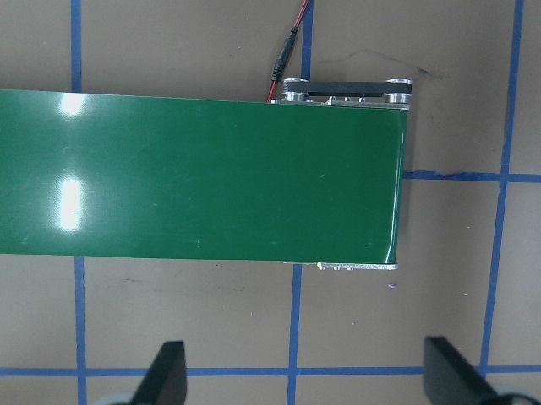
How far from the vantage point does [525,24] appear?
0.43 meters

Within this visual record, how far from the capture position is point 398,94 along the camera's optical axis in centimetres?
36.4

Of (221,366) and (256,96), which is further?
(221,366)

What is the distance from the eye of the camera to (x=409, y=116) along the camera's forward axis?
437 millimetres

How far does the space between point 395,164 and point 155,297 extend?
0.972ft

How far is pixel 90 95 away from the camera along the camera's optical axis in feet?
1.15

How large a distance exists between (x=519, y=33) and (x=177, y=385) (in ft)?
1.64

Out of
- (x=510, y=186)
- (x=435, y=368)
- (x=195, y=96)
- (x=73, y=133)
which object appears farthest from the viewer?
(x=510, y=186)

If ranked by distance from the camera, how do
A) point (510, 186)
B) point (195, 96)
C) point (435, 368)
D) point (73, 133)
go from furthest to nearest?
point (510, 186) > point (195, 96) > point (73, 133) > point (435, 368)

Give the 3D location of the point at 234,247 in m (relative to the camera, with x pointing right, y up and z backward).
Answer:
(-0.038, -0.044, -0.373)

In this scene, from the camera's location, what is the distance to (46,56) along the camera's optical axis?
403 mm

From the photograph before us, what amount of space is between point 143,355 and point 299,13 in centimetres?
41.9

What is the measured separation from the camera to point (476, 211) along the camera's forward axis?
0.46 m

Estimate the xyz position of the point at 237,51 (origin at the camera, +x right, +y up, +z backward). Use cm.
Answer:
(-3.9, 16.1, -41.6)

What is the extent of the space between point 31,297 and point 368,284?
38.1cm

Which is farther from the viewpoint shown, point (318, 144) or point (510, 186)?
point (510, 186)

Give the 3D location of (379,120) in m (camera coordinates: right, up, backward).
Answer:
(0.099, 0.077, -0.367)

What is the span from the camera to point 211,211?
14.52 inches

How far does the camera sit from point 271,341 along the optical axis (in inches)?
18.06

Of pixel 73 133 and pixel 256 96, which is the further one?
pixel 256 96

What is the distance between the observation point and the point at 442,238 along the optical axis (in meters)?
0.46

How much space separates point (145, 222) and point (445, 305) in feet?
1.17

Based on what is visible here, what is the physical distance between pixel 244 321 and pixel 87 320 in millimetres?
177
